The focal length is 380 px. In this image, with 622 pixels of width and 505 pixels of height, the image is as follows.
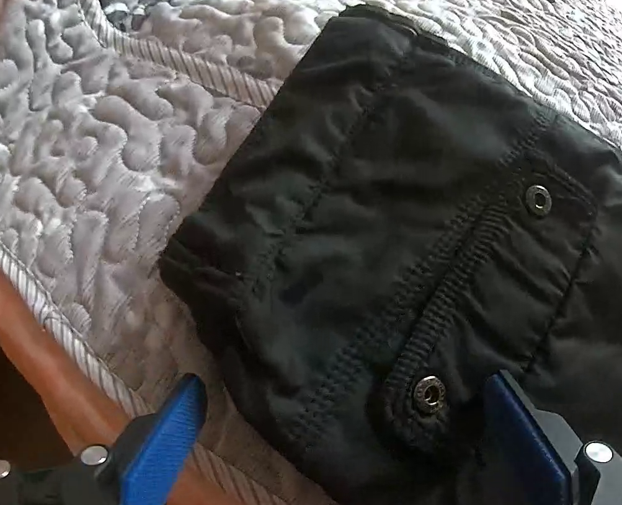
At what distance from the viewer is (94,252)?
0.149 meters

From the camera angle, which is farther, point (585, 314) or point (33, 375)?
point (33, 375)

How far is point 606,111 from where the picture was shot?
8.58 inches

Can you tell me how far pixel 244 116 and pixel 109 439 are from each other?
162 millimetres

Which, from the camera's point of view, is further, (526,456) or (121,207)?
(121,207)

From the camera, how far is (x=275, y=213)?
4.61 inches

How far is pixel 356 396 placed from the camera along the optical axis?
0.351 feet

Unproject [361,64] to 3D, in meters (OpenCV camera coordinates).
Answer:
(0.018, -0.073, 0.134)

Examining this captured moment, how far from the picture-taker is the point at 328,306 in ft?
0.376

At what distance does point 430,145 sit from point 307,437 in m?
0.106

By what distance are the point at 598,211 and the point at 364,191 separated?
0.098m

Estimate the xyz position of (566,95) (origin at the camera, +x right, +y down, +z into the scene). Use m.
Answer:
(0.185, -0.120, 0.218)

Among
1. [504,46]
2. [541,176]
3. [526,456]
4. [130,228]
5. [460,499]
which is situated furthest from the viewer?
[504,46]

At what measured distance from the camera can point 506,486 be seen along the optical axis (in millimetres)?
97

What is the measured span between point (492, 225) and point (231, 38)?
0.588ft

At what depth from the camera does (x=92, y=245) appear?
0.150 meters

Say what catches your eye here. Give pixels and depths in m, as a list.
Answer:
- grey quilt [110, 139]: 0.174 m
- black pants [408, 245]: 0.121 m

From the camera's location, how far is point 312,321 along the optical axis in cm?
11.2
